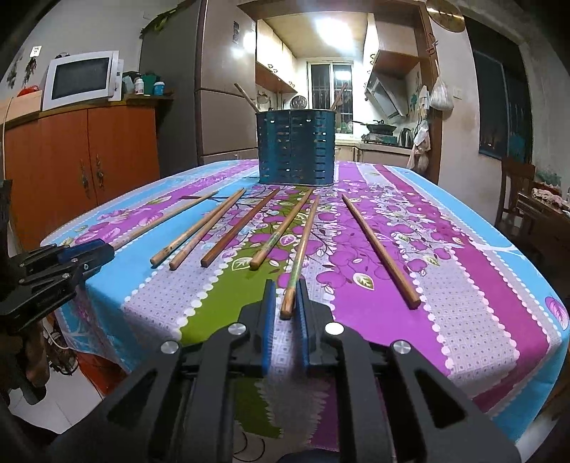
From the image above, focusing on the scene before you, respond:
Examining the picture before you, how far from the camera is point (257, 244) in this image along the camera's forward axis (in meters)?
0.194

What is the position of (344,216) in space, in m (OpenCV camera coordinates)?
(0.068, -0.022, 0.251)

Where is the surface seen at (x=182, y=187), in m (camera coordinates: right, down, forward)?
(-0.227, -0.106, 0.434)

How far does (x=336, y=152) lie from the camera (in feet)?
9.732

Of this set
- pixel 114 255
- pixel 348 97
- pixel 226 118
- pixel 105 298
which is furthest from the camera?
pixel 348 97

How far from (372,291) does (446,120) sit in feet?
5.302

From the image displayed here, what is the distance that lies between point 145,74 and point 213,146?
58.2 cm

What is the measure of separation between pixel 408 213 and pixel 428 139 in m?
1.421

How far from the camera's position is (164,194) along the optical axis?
38.3 centimetres

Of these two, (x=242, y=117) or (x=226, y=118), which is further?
(x=242, y=117)

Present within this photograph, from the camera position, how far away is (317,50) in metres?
2.415

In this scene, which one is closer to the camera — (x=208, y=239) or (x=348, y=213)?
(x=208, y=239)

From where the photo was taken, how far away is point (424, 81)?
3.672 ft

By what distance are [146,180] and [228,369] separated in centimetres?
113.5

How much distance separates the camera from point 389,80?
1692 mm

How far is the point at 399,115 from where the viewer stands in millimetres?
1917

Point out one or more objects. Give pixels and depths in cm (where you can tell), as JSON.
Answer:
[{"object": "orange cabinet", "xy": [82, 153]}, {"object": "holder", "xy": [296, 148], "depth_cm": 36.1}, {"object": "shorter-looking stick", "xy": [281, 230], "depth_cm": 21.0}, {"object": "greenish chopstick", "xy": [301, 249], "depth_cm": 17.6}, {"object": "microwave", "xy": [80, 80]}]

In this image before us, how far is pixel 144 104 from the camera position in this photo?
75.7 cm
